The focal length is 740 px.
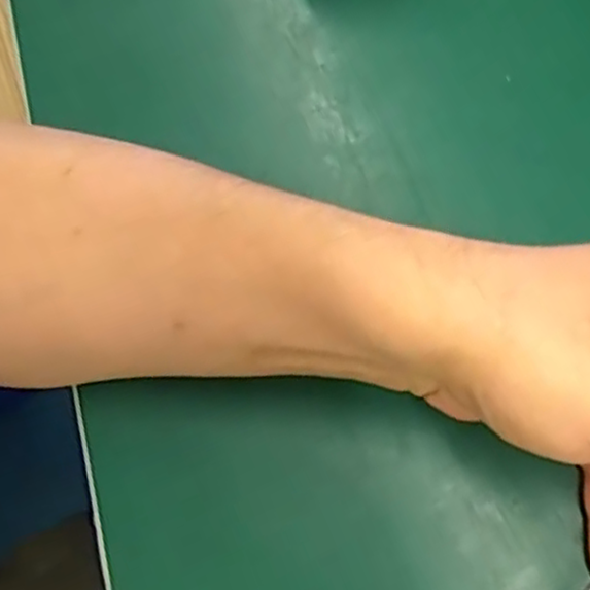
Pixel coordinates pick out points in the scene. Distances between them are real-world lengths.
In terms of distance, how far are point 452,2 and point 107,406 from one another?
0.232m

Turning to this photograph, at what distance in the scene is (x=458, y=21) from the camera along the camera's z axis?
32.6 centimetres

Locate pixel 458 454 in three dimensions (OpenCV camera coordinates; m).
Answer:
(0.060, 0.057, 0.268)

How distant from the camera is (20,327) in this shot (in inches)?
10.33

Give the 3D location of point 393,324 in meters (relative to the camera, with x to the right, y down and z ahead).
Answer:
(0.028, 0.008, 0.205)

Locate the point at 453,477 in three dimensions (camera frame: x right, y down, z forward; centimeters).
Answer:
(5.7, 6.5, 26.5)

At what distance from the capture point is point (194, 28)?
375 mm

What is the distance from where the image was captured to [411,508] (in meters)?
0.263

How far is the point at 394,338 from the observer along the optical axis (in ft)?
0.681

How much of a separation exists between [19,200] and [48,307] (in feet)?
0.120

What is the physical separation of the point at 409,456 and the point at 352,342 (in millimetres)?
73

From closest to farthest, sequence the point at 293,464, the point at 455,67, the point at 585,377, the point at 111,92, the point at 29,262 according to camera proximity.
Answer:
the point at 585,377
the point at 29,262
the point at 293,464
the point at 455,67
the point at 111,92

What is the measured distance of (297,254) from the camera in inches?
8.61

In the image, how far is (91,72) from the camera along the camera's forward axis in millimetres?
399

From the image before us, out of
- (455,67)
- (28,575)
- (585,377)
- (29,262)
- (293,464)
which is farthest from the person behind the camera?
(28,575)

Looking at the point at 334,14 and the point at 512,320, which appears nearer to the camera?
the point at 512,320

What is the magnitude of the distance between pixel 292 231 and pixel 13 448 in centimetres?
101.0

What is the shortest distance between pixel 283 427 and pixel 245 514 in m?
0.032

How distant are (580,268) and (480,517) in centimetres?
10.5

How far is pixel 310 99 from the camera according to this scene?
1.077 feet

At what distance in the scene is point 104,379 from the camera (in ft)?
0.941

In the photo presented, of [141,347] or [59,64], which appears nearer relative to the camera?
[141,347]

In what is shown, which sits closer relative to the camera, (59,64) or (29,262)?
(29,262)
